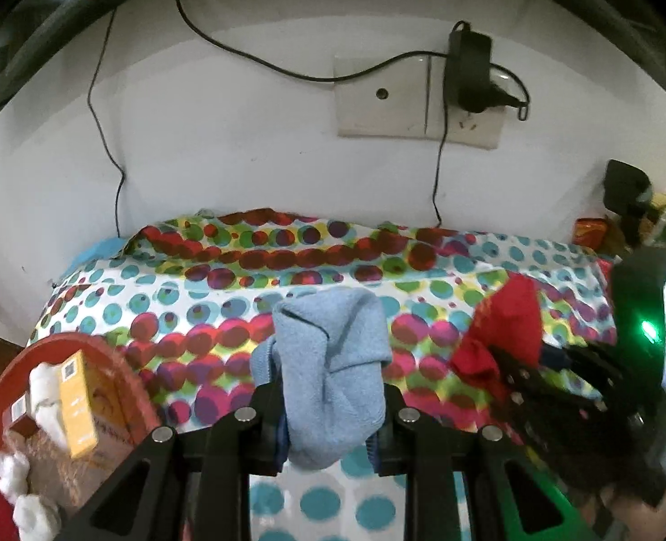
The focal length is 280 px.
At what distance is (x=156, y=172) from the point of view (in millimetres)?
257

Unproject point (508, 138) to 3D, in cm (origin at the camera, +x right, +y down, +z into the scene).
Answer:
(18.8, -14.4, 22.9)

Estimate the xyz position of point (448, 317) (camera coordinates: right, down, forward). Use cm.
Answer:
(10.2, 4.0, 22.8)

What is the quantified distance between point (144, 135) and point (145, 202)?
8.7 centimetres

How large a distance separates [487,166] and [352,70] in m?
0.17

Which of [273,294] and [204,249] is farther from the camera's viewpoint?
[204,249]

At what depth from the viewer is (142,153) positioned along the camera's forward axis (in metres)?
0.24

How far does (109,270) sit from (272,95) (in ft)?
0.88

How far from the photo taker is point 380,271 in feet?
0.90

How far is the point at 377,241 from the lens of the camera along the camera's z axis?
11.65 inches

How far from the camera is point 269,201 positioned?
0.960 feet

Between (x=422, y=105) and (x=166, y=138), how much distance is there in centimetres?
25.9

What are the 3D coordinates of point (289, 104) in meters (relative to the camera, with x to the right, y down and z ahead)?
(-0.039, -0.154, 0.222)

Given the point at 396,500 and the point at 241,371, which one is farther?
the point at 241,371

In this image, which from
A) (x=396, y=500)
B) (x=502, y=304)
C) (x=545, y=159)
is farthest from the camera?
(x=545, y=159)

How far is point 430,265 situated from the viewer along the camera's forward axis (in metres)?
0.27

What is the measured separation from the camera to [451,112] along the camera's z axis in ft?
0.70

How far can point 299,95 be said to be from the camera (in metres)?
0.21

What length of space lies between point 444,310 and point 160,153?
0.34m

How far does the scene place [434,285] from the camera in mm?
257

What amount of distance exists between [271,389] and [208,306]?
0.618 ft

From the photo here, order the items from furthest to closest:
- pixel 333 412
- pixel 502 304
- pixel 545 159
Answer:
pixel 545 159 > pixel 502 304 > pixel 333 412

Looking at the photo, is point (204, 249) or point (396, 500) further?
point (204, 249)
